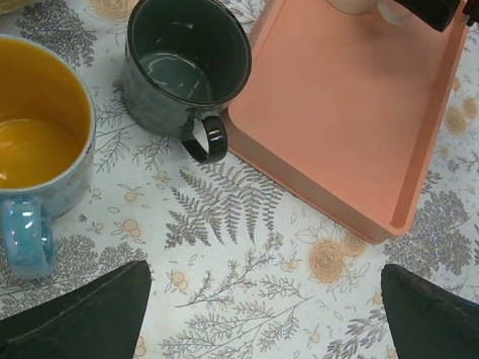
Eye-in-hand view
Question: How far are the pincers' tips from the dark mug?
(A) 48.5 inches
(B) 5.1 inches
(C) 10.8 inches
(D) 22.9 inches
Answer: C

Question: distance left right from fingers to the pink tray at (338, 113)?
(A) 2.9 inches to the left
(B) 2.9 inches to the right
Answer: B

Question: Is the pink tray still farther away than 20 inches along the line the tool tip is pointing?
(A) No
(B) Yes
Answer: A

